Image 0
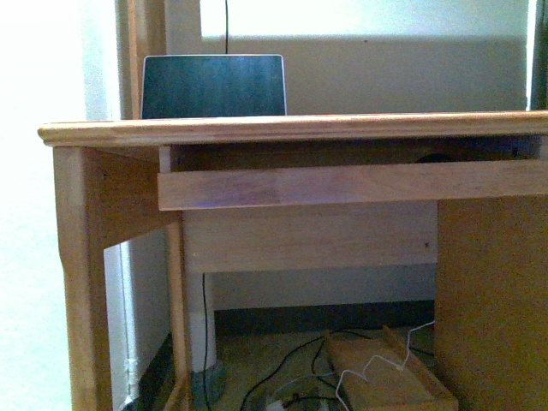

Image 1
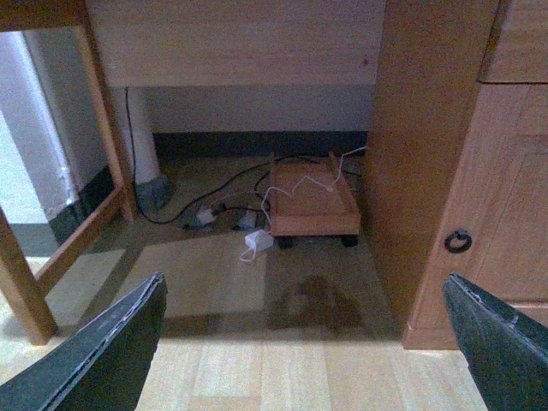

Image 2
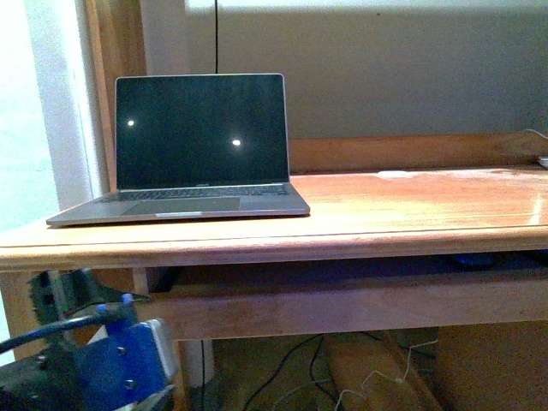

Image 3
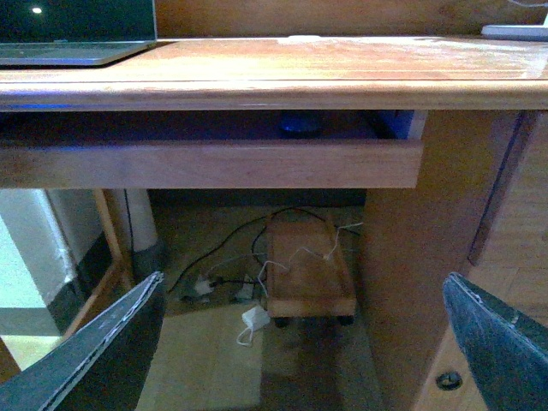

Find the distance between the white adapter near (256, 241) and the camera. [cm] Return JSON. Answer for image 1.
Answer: {"estimate_cm": 97.6}
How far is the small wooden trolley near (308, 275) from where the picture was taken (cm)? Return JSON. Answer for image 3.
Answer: {"estimate_cm": 106.6}
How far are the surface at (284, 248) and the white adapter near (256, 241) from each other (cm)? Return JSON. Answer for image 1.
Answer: {"estimate_cm": 8.1}
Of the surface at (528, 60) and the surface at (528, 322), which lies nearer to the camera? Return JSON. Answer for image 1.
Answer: {"estimate": "surface at (528, 322)"}
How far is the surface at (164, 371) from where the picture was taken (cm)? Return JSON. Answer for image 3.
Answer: {"estimate_cm": 88.7}
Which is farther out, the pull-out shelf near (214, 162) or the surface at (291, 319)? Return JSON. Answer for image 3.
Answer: {"estimate": "surface at (291, 319)"}
